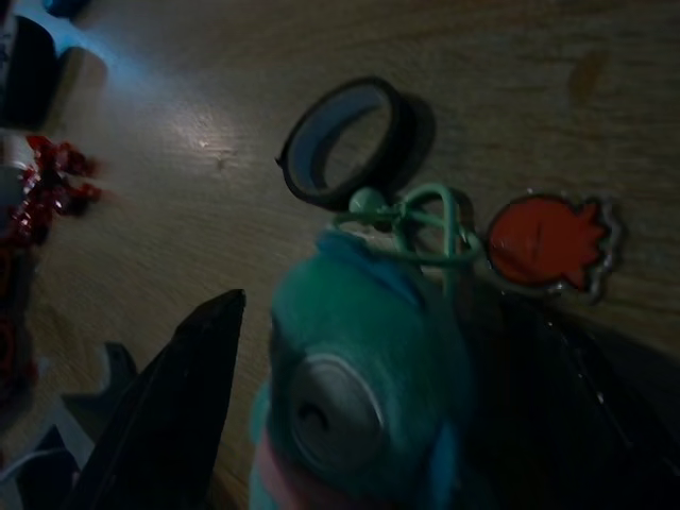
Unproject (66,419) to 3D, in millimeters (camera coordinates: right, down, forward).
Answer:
(-123, 73, 188)

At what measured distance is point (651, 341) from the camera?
98 mm

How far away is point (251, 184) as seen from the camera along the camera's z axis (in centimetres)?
19.2

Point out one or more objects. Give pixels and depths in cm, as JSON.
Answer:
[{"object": "plush keychain", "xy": [361, 393], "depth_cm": 7.7}, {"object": "flat charm", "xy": [548, 241], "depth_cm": 11.2}]

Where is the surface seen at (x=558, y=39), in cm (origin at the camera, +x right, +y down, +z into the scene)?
(6.4, -6.3, 12.2)

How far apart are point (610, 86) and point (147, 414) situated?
0.437ft

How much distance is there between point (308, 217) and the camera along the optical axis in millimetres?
167

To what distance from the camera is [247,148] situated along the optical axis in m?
0.198

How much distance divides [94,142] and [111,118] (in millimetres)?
25

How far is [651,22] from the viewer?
0.358 ft

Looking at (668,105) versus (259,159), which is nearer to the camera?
(668,105)

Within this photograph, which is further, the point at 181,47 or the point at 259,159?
the point at 181,47

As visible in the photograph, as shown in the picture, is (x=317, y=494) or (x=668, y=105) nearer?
(x=317, y=494)

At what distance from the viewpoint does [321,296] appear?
8.7 cm

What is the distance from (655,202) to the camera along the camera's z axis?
0.102m

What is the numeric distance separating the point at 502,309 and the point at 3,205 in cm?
42.2

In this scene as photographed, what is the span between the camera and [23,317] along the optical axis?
1.068ft
